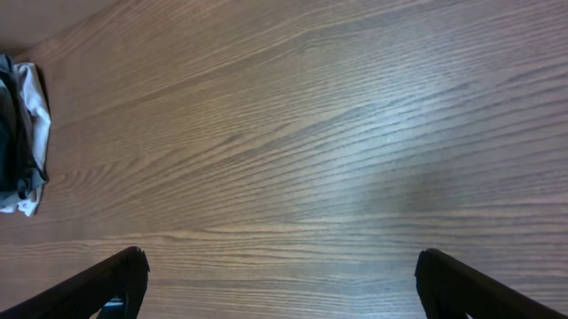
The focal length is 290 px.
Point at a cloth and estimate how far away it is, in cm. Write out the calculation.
Position in the image: (34, 122)
Edges: (21, 211), (35, 66)
Span in pixels = √((35 − 21)² + (211 − 66)²) = 146 px
Physical span ≈ 28.1 cm
Depth = focal length × physical span ÷ span in pixels = 290 × 28.1 ÷ 146 = 55.8 cm
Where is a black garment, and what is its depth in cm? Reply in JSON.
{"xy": [22, 176], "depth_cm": 51.1}
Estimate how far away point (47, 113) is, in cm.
53.1
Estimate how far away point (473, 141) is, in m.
0.282
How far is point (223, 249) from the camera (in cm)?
39.6
